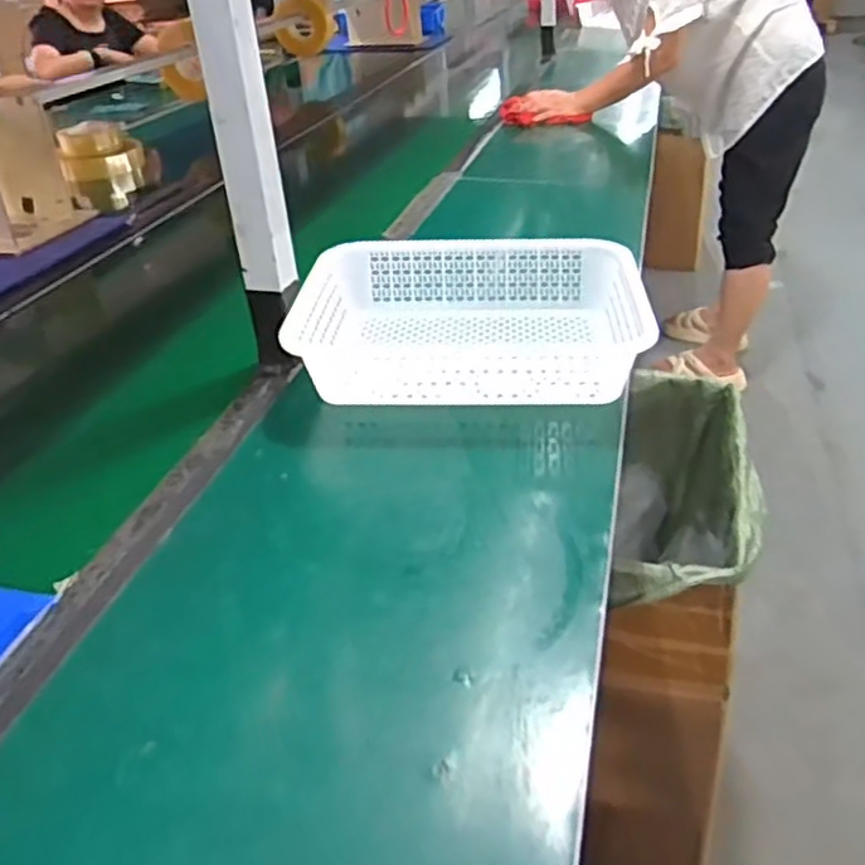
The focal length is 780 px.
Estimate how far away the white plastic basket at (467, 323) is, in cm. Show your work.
Endpoints: (280, 328), (659, 328)
Physical size ≈ 41.5 cm
Size in the image = 659 - 280 = 379 px
Depth = focal length * physical size / size in the image = 780 * 41.5 / 379 = 85.4 cm
